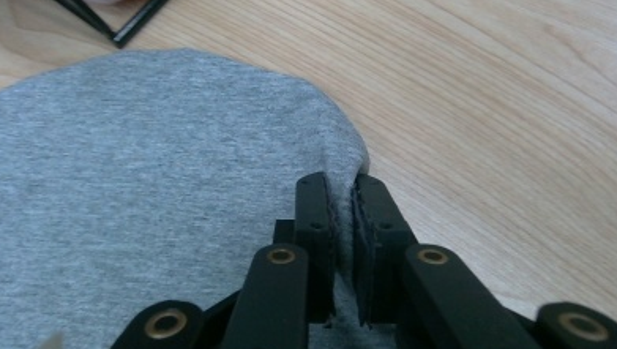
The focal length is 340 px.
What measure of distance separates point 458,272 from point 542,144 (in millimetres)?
79

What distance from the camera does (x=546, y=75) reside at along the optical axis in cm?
12.4

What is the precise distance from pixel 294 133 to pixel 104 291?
0.07 m

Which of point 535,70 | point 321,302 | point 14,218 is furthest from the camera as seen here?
point 535,70

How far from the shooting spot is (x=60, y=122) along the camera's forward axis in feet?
0.36

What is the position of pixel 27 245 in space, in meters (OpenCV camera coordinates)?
(-0.080, 0.020, 0.096)

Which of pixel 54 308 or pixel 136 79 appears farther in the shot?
pixel 136 79

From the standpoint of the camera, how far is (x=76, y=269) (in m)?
0.09

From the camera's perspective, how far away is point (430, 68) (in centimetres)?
12.8

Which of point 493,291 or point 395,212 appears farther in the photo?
point 493,291

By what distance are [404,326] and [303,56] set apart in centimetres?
10.1

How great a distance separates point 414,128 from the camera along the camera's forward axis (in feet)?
0.40

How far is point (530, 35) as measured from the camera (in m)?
0.13

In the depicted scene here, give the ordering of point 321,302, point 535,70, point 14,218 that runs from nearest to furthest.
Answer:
1. point 321,302
2. point 14,218
3. point 535,70

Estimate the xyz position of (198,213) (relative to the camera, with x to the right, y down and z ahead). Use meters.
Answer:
(-0.031, 0.011, 0.096)

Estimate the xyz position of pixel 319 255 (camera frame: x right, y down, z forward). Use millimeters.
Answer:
(2, 18, 76)

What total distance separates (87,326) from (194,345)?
56mm

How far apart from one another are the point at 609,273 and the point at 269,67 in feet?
0.44

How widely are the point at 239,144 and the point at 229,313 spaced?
51mm

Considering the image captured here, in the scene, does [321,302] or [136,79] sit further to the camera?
[136,79]

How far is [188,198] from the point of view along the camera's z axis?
0.10m

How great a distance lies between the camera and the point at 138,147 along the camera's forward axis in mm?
105

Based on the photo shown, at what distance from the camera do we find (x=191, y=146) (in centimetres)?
10.3
